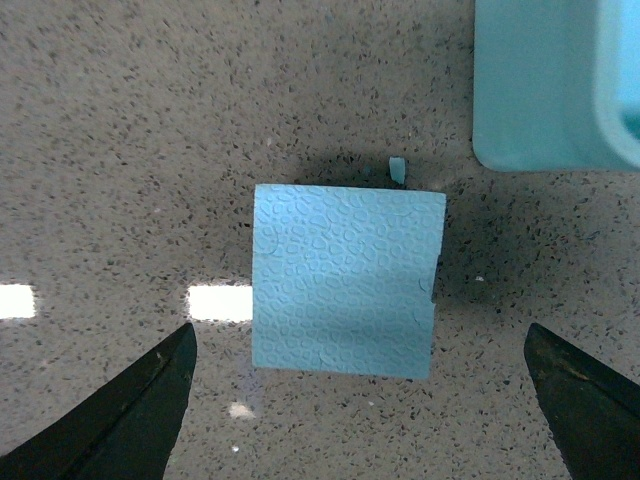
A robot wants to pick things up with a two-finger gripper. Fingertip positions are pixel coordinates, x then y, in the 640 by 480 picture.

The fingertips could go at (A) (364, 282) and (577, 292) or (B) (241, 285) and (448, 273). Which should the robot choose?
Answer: B

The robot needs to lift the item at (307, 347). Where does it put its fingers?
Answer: [[240, 263], [449, 270]]

